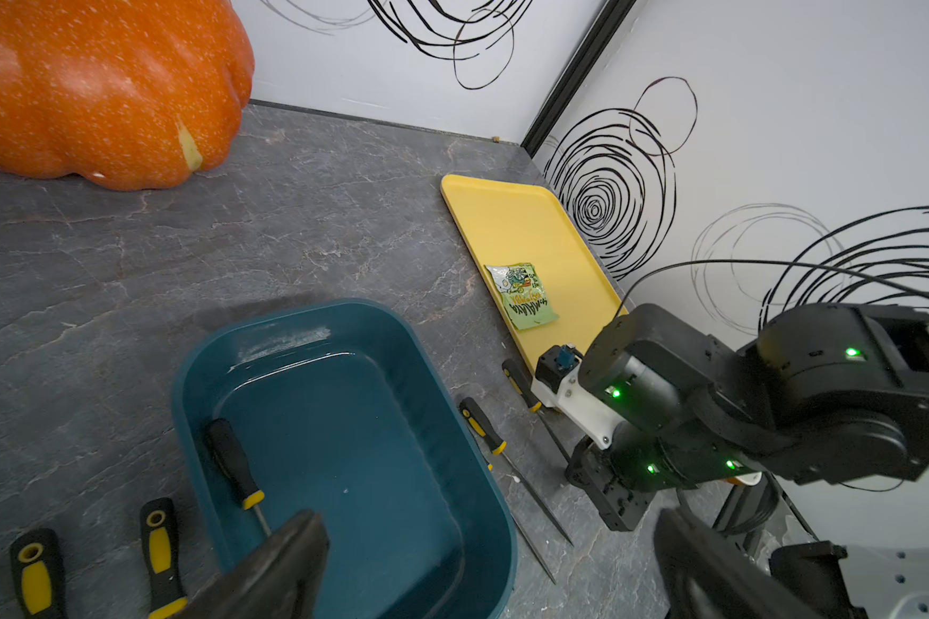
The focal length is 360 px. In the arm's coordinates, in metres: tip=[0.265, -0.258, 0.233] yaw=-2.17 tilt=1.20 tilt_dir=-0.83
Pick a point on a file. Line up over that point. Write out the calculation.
File: at (234, 468)
Spot straight below the gripper: (327, 584)
Error right in the picture ≈ -0.079 m
Error up in the picture ≈ 0.057 m
Picture right, in the arm's axes = (cos(yaw), sin(yaw)) = (cos(-2.17), sin(-2.17)) = (-0.564, -0.826)
Picture up, in the arm's axes = (-sin(yaw), cos(yaw)) = (0.826, -0.564)
Move = error right × picture right + error up × picture up = -0.079 × (-0.564, -0.826) + 0.057 × (0.826, -0.564) = (0.092, 0.033) m
Target = tip + move = (0.265, -0.258) + (0.092, 0.033) = (0.357, -0.225) m
Distance to move = √(0.092² + 0.033²) = 0.098 m
Lined up before the move (within 0.02 m)? 0.098 ≥ 0.02, so no
